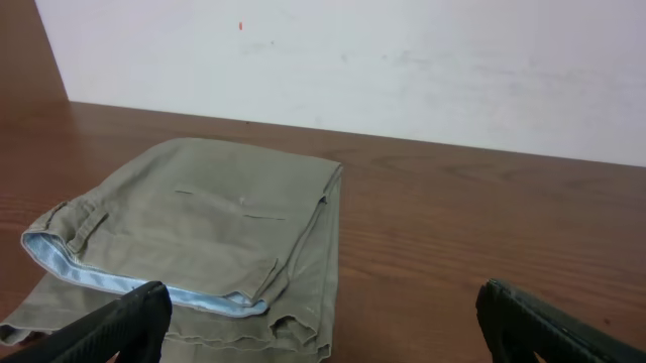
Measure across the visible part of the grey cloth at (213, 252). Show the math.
Real size ≈ 25.8 cm
Edges: (25, 233), (337, 266)
Size in the image = √((337 - 25)² + (266 - 233)²) = 314 px
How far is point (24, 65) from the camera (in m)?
0.538
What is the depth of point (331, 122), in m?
0.597
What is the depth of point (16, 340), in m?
0.237
